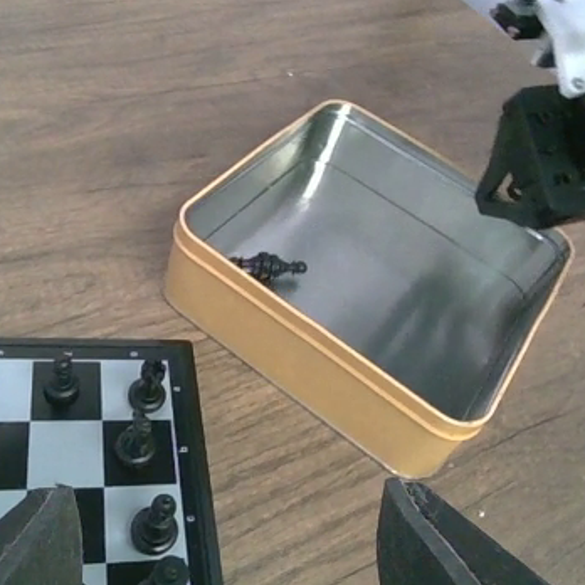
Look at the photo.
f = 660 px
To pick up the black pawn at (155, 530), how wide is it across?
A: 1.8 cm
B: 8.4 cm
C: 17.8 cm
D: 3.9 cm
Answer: A
